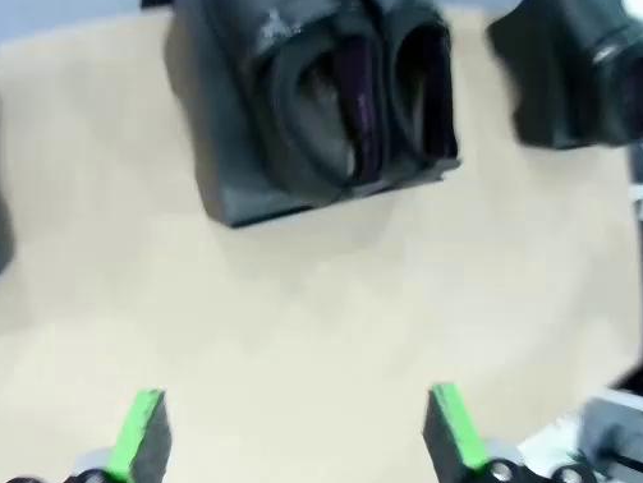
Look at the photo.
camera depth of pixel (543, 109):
506 millimetres.
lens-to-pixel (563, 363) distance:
594 millimetres.
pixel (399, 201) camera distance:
482 millimetres.
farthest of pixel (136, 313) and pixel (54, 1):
Pixel (54, 1).
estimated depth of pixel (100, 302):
362 millimetres.
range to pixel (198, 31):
304 millimetres.
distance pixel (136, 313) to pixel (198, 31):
237 millimetres.
